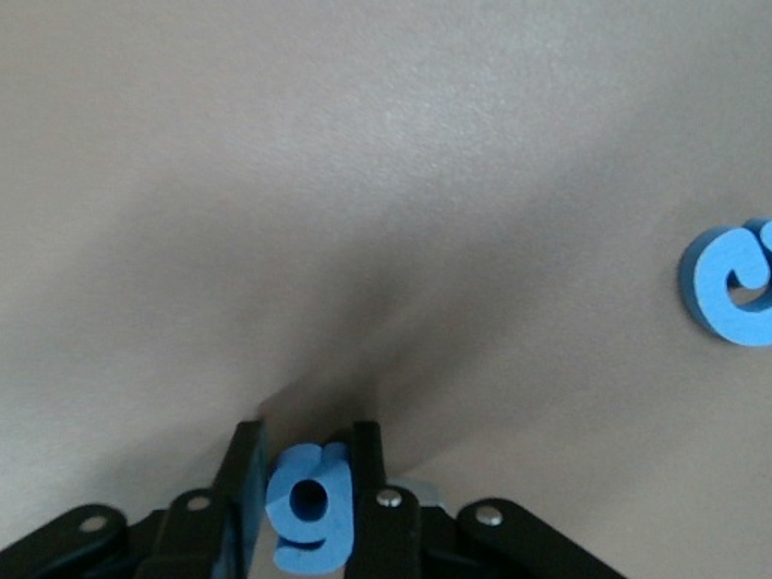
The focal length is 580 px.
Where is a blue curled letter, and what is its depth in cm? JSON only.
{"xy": [765, 252], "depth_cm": 14.6}
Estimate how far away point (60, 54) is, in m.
0.156
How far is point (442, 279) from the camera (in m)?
0.155
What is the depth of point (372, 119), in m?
0.153
